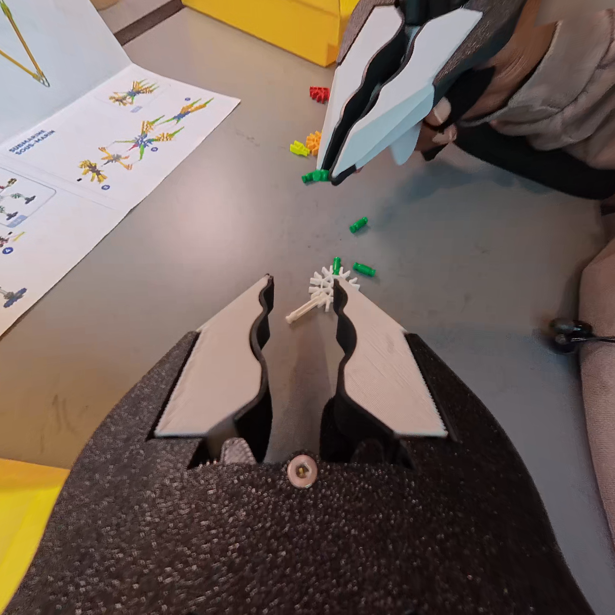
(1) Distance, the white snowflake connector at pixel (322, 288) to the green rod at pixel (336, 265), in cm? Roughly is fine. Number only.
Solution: 2
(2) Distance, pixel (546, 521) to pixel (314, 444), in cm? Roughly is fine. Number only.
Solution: 12
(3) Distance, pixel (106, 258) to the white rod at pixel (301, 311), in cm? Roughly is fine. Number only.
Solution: 15
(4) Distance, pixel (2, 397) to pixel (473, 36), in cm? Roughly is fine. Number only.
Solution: 32
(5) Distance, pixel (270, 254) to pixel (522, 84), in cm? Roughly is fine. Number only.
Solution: 22
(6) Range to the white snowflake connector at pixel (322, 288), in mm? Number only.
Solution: 193
